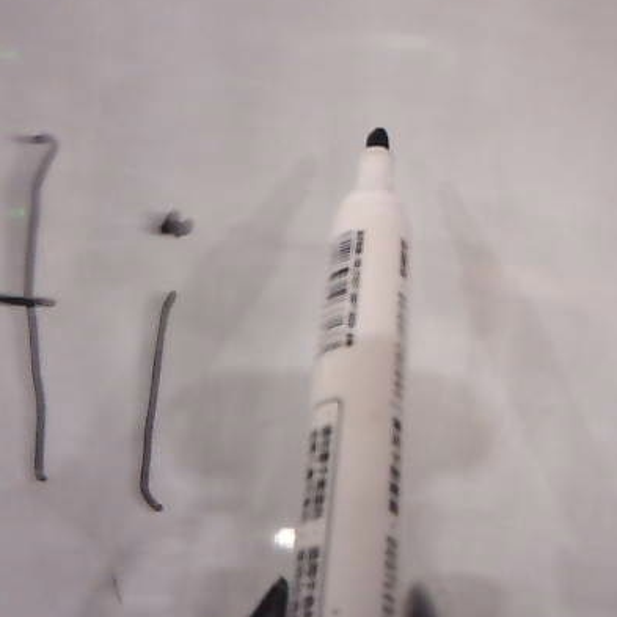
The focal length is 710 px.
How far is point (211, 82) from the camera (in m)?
0.162
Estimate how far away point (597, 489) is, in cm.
19.7
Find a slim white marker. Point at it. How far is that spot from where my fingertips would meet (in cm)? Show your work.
Where the fingertips would meet: at (342, 603), depth ≈ 9.6 cm
Slim white marker: at (343, 609), depth ≈ 8.1 cm
Forward = object depth − fingertip depth = 8.1 − 9.6 = -1.5 cm
Right of the fingertips ≈ 0.1 cm
Down from the fingertips ≈ -0.5 cm
Straight-line distance = √(forward² + right² + down²) = √((-1.5)² + 0.1² + (-0.5)²) = 1.6 cm
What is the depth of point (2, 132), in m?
0.165
